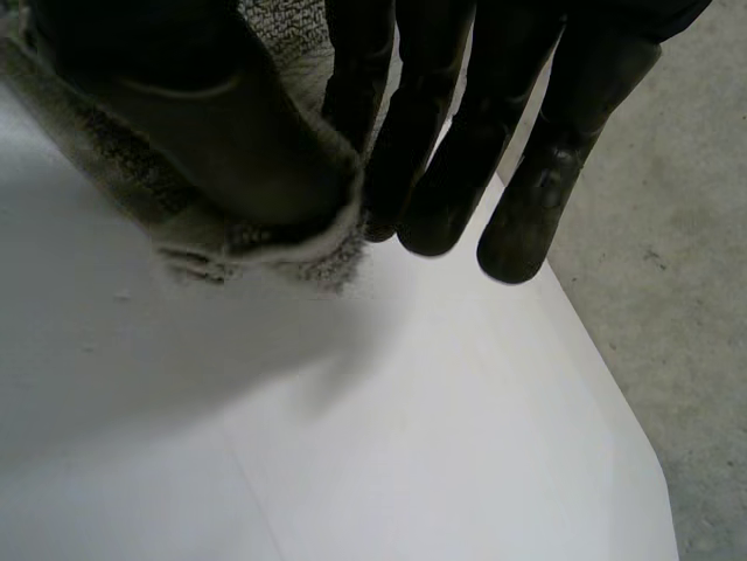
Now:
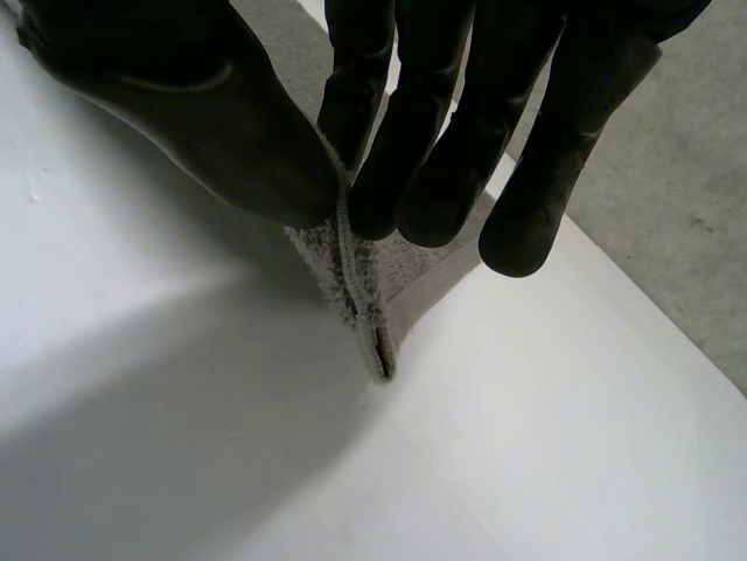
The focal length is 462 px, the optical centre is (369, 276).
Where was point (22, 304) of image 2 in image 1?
out of view
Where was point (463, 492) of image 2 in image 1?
[269, 495]
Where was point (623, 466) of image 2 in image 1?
[530, 503]
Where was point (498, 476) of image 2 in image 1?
[345, 480]
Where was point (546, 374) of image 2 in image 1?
[460, 359]
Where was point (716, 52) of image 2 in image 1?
[716, 75]
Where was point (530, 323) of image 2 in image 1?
[455, 294]
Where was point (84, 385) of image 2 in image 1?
out of view
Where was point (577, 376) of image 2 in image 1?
[497, 376]
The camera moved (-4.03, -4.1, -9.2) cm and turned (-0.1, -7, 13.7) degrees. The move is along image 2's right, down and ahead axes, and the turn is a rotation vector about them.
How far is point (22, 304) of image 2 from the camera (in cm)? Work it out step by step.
Match in image 1: out of view, so can't triangulate
Estimated depth ≈ 15.2 cm
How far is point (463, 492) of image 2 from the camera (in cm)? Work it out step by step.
Match in image 1: (269, 495)
Lens distortion: small
Without the rotation = (269, 495) rotated by (0.1, 7, -13.7) degrees = (380, 502)
Disparity in x = 380 - 463 = -83 px
Pixels from centre = 380 - 369 = 11 px
Depth = (focal length * move right - pixels from centre * move ahead) / disparity = (462 * (-4.03) - 11 * (-9.2)) / (-83) = (-1861.86 - (-101.2)) / (-83) = -1760.66 / (-83) = 21.2 cm
